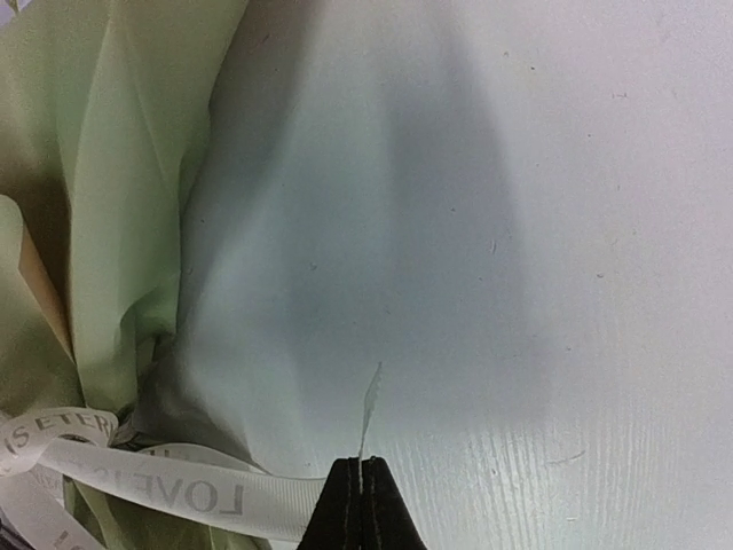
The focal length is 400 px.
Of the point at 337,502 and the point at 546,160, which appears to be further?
the point at 546,160

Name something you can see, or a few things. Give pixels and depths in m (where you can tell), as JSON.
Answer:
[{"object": "ribbon", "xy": [196, 487]}, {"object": "paper", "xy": [116, 172], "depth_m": 0.091}]

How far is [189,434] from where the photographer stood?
7.48 inches

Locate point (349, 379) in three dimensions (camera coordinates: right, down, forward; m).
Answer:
(-0.004, 0.044, 0.163)

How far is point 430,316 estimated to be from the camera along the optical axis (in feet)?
0.50

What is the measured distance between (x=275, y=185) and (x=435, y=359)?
104mm

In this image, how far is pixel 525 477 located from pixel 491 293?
0.08m

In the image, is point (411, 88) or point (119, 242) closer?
point (119, 242)

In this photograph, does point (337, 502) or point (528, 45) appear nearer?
point (337, 502)

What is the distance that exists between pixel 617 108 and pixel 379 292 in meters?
0.13

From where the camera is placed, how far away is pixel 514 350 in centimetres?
14.3

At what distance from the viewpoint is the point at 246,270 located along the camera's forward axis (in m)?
0.18

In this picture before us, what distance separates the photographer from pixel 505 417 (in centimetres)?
14.3

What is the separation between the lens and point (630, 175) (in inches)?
5.09

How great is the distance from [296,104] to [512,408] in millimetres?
164

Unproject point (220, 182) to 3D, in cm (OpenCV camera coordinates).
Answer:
(-6.9, -4.6, 18.5)

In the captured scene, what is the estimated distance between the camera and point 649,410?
124 millimetres

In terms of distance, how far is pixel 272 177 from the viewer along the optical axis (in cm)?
17.6
